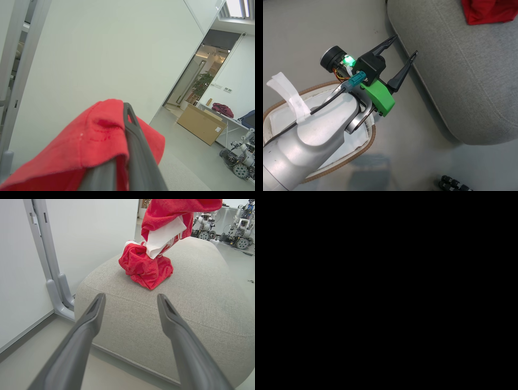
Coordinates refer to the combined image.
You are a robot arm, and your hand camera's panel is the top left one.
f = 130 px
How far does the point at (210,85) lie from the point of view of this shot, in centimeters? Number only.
319.8
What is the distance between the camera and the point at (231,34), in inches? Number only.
127.9
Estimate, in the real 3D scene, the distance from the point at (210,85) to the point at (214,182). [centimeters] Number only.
238.1
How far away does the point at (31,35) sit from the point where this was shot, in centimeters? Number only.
39.4
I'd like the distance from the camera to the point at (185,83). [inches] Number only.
161.5
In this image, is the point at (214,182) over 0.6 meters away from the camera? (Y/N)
Y
